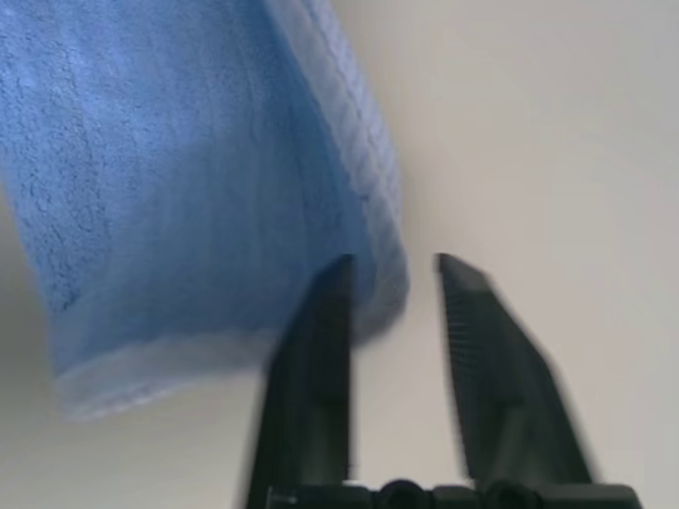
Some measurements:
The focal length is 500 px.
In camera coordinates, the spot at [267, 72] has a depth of 0.142 metres.
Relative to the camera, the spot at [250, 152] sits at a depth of 0.142 metres.
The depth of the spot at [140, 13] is 0.149 metres.
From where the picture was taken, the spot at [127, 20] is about 0.149 metres away.
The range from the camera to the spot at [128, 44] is 0.149 metres.
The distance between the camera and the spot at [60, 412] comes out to 0.162 metres.
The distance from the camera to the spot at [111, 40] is 0.148 metres.
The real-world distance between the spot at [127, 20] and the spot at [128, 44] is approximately 0.007 metres.
